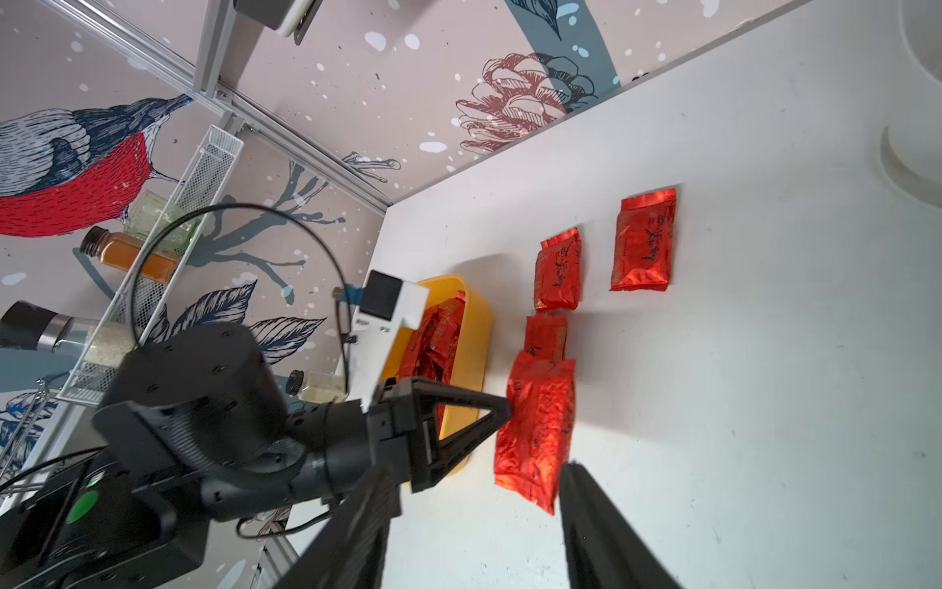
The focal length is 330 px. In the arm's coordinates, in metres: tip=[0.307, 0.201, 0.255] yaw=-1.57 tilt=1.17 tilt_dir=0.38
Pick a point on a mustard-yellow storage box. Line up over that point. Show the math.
Mustard-yellow storage box: pixel (480, 327)
Where the gripper would land: (687, 504)
Offset right in the picture ≈ -0.175 m
Offset up in the picture ≈ 0.185 m
Picture right, in the arm's axes = (cos(yaw), sin(yaw)) = (cos(-1.57), sin(-1.57)) = (0.001, -1.000)
Picture up, in the arm's axes = (-sin(yaw), cos(yaw)) = (1.000, 0.001)
Move = offset right × picture right + offset up × picture up = -0.175 × (0.001, -1.000) + 0.185 × (1.000, 0.001) = (0.185, 0.175) m
Goal = tip + move = (0.307, 0.201) + (0.185, 0.175) = (0.492, 0.376) m
Distance to move = √(0.185² + 0.175²) = 0.255 m
Lined up before the move (within 0.02 m)? 0.255 ≥ 0.02, so no
